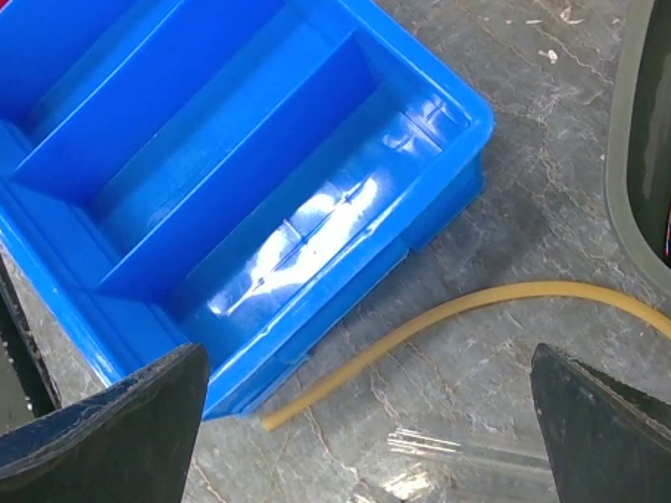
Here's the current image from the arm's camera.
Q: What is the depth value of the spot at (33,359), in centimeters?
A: 37.0 cm.
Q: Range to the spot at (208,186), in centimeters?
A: 28.9 cm.
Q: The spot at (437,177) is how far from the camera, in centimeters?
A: 23.1 cm.
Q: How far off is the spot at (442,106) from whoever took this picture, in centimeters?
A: 24.9 cm.
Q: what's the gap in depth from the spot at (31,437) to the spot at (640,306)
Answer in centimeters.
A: 18.4 cm.
